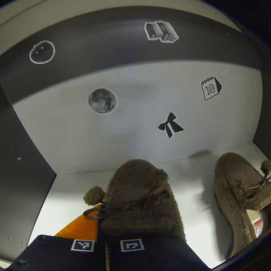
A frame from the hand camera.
From this vantage point, how far off is the spot at pixel (72, 185)? Use centimetres. Tell me briefly.
22.7 centimeters from the camera.

What's the distance from my viewpoint to the spot at pixel (16, 129)? Use centimetres. Tell me briefly.
Maybe 15.9 centimeters.

Estimate the distance from the camera to the spot at pixel (38, 90). Use centimetres. Tell me briefly.
It's about 14.2 centimeters away.

please estimate depth for the spot at pixel (54, 153)
Use centimetres. Tell me briefly.
Roughly 21.2 centimeters.

Depth estimate for the spot at pixel (154, 163), please. Use centimetres. Tell me briefly.
It's 24.7 centimeters away.

Tell me how far into the scene the spot at pixel (24, 168) sits, measured from the camera. Use centimetres. Tell me briefly.
I'd say 16.2 centimeters.

